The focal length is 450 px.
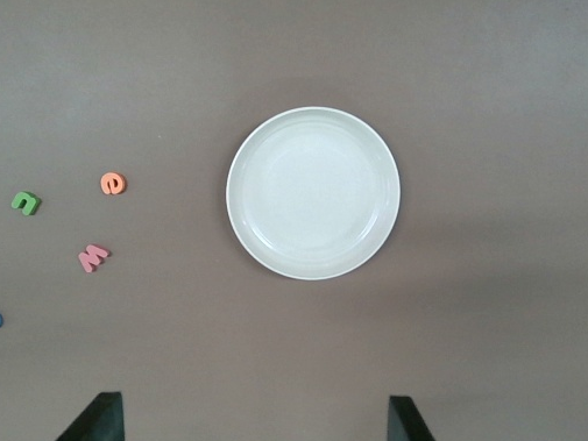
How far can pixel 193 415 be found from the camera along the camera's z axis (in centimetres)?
58.6

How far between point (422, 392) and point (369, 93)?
0.39m

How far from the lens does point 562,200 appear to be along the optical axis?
551mm

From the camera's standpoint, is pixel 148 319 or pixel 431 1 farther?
pixel 148 319

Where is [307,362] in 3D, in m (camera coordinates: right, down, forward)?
(0.018, 0.185, 0.578)

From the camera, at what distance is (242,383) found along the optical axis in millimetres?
580

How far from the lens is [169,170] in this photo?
529mm

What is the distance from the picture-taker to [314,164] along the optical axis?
0.53 m

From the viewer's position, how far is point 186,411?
23.01 inches

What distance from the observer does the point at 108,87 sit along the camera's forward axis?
20.09 inches

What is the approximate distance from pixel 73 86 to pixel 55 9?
81 mm

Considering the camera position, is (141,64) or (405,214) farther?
(405,214)

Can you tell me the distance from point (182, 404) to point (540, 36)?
24.60 inches

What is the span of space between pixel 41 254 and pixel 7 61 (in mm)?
222

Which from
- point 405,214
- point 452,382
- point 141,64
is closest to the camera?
point 141,64

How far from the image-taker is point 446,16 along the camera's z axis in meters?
0.51

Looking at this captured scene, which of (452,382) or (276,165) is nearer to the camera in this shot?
(276,165)

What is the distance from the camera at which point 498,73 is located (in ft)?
1.72

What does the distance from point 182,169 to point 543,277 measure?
1.531 feet

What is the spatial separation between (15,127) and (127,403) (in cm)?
36.8

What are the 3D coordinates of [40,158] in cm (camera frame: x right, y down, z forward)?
(-29.5, -7.2, 52.1)

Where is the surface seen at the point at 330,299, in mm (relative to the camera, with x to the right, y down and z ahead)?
(45, 100, 563)

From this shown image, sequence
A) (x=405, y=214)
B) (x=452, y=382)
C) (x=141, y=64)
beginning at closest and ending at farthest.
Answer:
(x=141, y=64), (x=405, y=214), (x=452, y=382)
